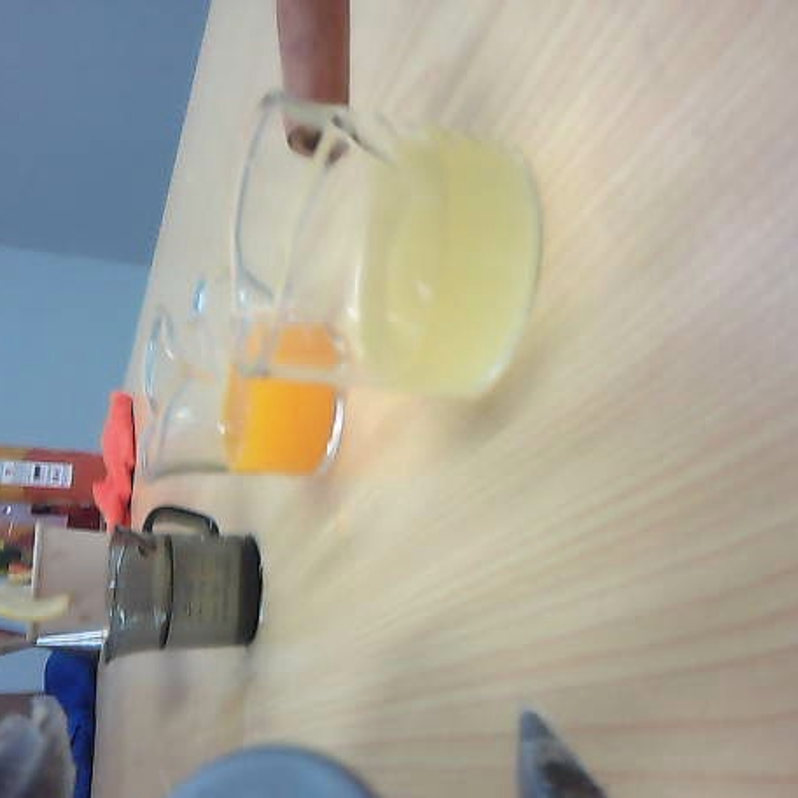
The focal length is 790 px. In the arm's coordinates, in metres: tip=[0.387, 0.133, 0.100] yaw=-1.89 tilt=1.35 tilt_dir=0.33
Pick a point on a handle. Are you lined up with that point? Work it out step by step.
Handle: at (189, 517)
Spot straight below the gripper: (713, 732)
Gap right in the image ≈ -0.287 m
Gap up in the image ≈ 0.084 m
Image right, in the arm's axes = (cos(yaw), sin(yaw)) = (cos(-1.89), sin(-1.89)) = (-0.314, -0.949)
Image up, in the arm's axes = (-sin(yaw), cos(yaw)) = (0.949, -0.314)
Move = gap right × image right + gap up × image up = -0.287 × (-0.314, -0.949) + 0.084 × (0.949, -0.314) = (0.170, 0.246) m
Goal = tip + move = (0.387, 0.133) + (0.170, 0.246) = (0.557, 0.379) m
Distance to move = √(0.170² + 0.246²) = 0.299 m
Lined up (within 0.02 m)? 0.299 ≥ 0.02, so no
